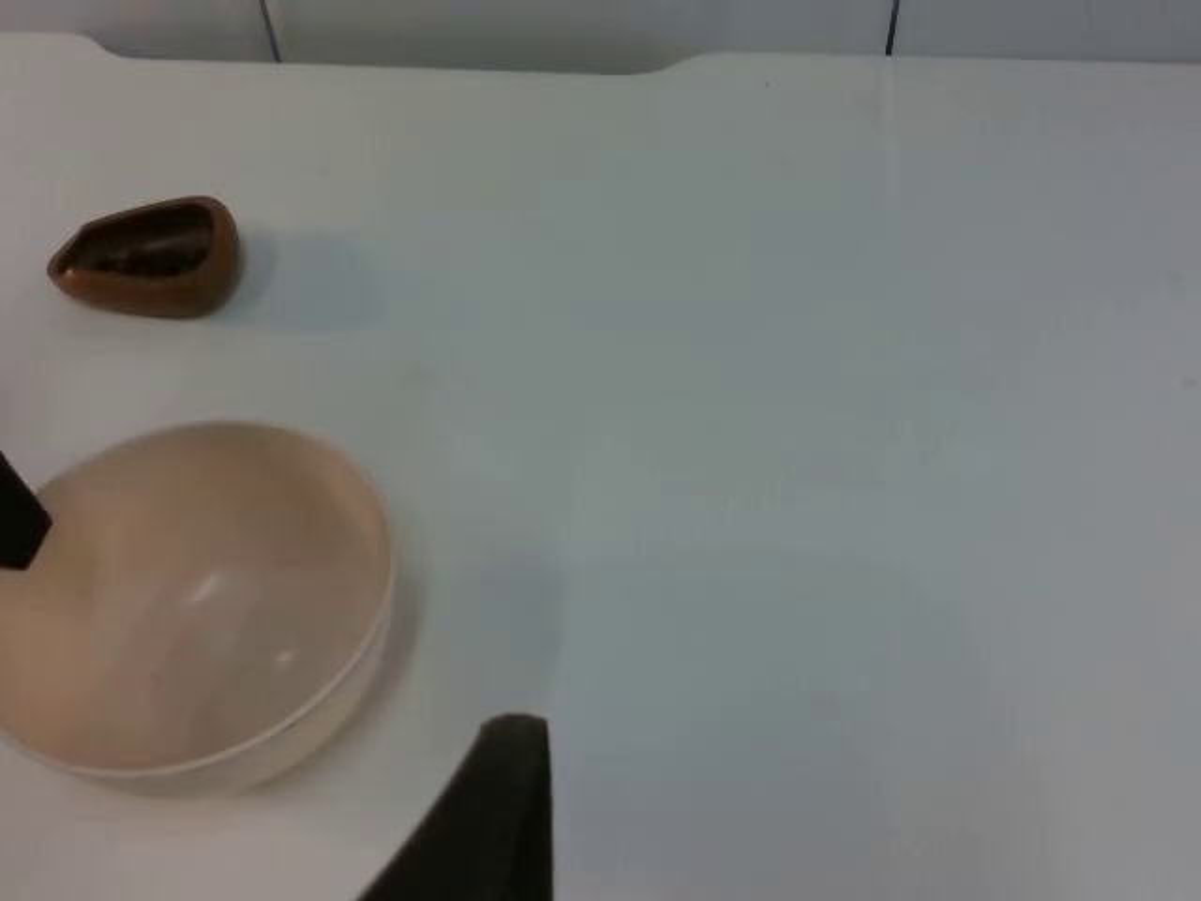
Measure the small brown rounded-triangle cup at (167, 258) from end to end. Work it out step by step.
Physical span ~ 9.4 cm
Edge pixels: (53, 258), (237, 258)
Apparent span = 237 - 53 = 184 px
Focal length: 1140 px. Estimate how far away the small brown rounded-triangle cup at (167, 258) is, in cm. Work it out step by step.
Depth = focal length * physical span / apparent span = 1140 * 9.4 / 184 = 58.2 cm
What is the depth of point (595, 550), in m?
0.48
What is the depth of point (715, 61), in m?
0.72
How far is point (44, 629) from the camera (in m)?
0.41
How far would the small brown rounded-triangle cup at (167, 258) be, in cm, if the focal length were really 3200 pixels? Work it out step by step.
Depth = focal length * physical span / apparent span = 3200 * 9.4 / 184 = 163.5 cm
